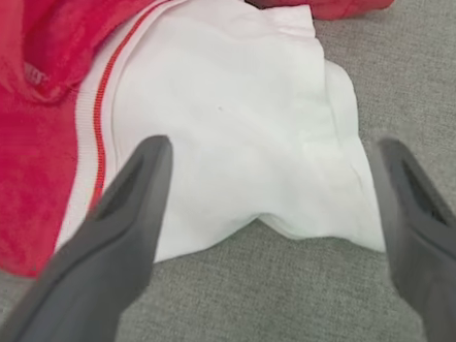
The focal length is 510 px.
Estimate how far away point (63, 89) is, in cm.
20.5
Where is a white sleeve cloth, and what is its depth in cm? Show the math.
Location: (228, 86)
Opposite edges: (110, 123), (356, 113)
Apparent size = sqrt((356 - 110)^2 + (123 - 113)^2) = 246 px
Actual size ≈ 10.1 cm
Distance from the camera = focal length * actual size / apparent size = 510 * 10.1 / 246 = 20.9 cm
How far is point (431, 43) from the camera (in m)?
0.255
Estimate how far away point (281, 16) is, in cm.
23.0
